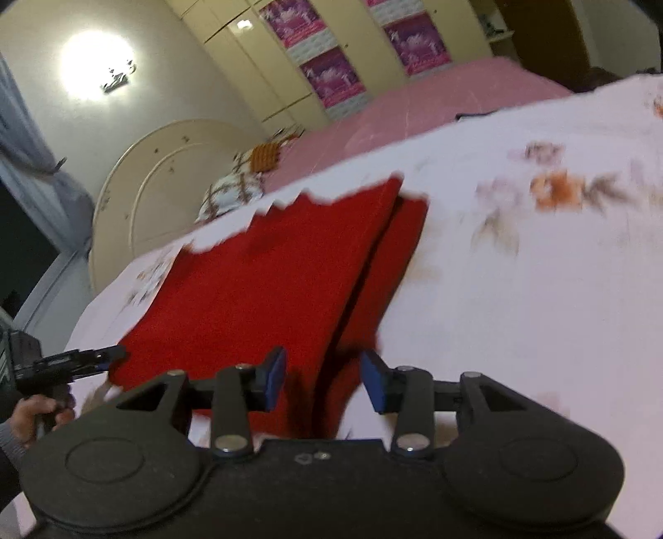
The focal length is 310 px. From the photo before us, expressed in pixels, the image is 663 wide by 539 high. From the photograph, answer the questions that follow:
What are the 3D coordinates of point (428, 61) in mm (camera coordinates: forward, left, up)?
(1827, -787, 1710)

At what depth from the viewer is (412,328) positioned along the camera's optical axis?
0.19m

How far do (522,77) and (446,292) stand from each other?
53.68 inches

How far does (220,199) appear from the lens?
4.826 feet

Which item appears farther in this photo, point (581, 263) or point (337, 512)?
point (581, 263)

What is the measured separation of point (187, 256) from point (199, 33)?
8.775 feet

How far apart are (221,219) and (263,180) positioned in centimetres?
128.7

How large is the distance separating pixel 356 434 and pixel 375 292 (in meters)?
0.10

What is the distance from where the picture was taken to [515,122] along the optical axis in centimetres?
28.2

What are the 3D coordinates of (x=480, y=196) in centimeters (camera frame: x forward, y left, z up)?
(23.7, -13.5, 7.6)

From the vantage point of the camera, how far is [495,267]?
0.608ft

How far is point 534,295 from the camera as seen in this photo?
15.6 centimetres

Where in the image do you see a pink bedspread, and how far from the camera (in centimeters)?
(435, 100), 111.8 centimeters

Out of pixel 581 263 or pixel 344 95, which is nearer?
pixel 581 263

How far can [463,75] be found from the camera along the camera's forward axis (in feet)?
4.01

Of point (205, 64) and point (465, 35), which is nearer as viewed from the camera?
point (465, 35)

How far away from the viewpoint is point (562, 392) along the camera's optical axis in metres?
0.11

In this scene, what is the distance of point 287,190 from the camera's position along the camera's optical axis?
48.5cm
